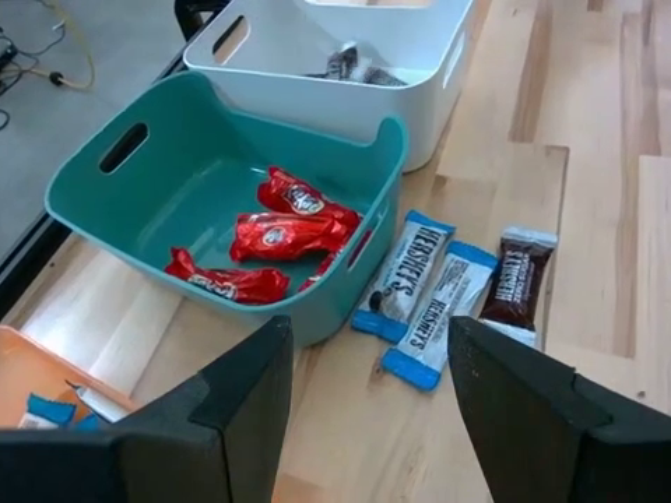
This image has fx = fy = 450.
Making a two-panel strip of the dark bar at pixel (x=522, y=273) and the blue wrapper at pixel (x=63, y=405) arranged as they are in the photo, which panel goes on the right, the dark bar at pixel (x=522, y=273) or the blue wrapper at pixel (x=63, y=405)? the dark bar
Which of the dark bar at pixel (x=522, y=273) or the blue wrapper at pixel (x=63, y=405) leaves more empty space between itself and the top of the image? the blue wrapper
If the photo is cropped starting at the upper edge, would the dark bar at pixel (x=522, y=273) be removed before the blue wrapper at pixel (x=63, y=405)? yes
Using clock directions with 12 straight ahead, is the blue wrapper at pixel (x=63, y=405) nearer 9 o'clock or 3 o'clock for someone behind the camera facing the same way? 9 o'clock
If the photo were flipped vertically, which side would the dark bar at pixel (x=522, y=273) be on, left or right? right
